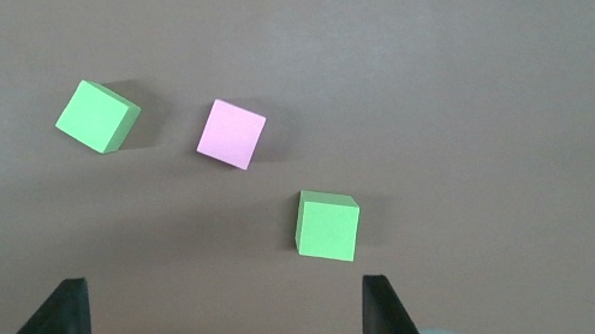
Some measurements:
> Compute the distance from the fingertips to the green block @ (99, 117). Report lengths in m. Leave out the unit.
0.379
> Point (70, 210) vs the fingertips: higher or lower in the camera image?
higher
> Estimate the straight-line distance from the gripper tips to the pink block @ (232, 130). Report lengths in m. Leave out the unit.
0.340
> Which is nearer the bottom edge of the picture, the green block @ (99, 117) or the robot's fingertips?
the robot's fingertips
